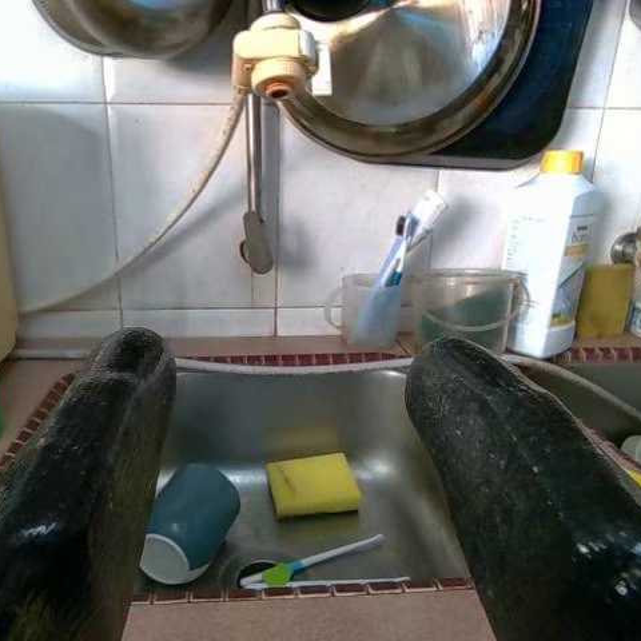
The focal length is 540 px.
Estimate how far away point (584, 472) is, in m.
0.061
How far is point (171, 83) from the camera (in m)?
0.582
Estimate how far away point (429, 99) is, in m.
0.529
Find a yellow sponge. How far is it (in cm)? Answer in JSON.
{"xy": [313, 485], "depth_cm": 59.4}
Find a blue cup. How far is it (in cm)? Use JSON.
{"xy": [191, 520], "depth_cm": 48.9}
